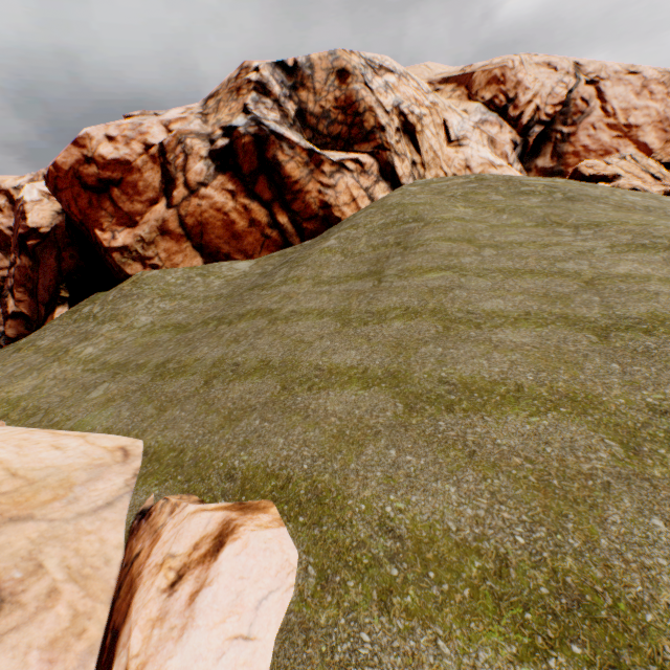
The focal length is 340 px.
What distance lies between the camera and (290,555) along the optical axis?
13.6ft

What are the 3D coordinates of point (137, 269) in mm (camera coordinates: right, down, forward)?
(-14147, -4691, 24016)

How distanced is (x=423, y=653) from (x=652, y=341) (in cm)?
653

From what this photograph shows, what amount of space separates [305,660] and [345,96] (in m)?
30.3

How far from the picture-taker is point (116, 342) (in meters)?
16.8

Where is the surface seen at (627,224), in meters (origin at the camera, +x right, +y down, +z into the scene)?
(11.37, -4.29, 13.02)

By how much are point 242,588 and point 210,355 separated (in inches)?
323

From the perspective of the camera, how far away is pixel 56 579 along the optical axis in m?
4.57

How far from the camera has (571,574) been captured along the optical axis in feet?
11.0

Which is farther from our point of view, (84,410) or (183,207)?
(183,207)

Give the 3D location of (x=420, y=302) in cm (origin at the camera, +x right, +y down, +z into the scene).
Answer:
(255, -99, 1001)

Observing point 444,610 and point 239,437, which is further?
point 239,437

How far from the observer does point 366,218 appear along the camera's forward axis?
20281 millimetres

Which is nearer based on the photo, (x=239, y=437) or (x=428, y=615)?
(x=428, y=615)

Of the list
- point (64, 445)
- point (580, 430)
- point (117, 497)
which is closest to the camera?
point (580, 430)

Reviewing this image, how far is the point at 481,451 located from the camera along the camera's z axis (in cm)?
485

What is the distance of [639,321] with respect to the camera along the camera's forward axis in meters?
6.80

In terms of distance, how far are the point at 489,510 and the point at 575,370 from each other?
3.43 meters

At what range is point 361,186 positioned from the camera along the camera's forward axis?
24.9 metres

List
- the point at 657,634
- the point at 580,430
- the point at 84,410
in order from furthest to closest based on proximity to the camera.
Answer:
the point at 84,410
the point at 580,430
the point at 657,634

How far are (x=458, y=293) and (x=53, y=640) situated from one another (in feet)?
34.0

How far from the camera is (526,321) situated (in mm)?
7824

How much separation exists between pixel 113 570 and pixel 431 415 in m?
5.40
